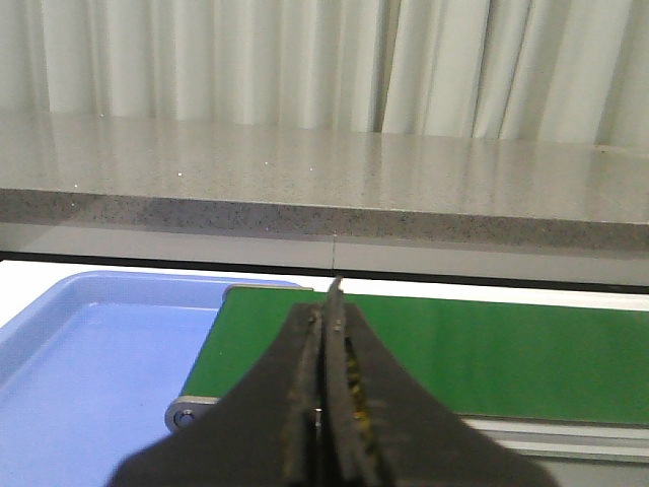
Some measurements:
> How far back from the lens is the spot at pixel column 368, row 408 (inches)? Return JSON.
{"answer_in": 2.8}
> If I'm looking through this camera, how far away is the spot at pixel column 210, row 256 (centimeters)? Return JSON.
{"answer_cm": 64.1}
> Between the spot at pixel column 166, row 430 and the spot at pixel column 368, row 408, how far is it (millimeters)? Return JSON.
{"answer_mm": 354}
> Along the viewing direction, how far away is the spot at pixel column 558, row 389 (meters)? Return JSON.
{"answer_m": 0.339}
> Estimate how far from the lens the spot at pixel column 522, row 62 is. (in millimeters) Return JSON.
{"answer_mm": 1016}
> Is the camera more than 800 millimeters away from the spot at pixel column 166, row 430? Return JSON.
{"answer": false}
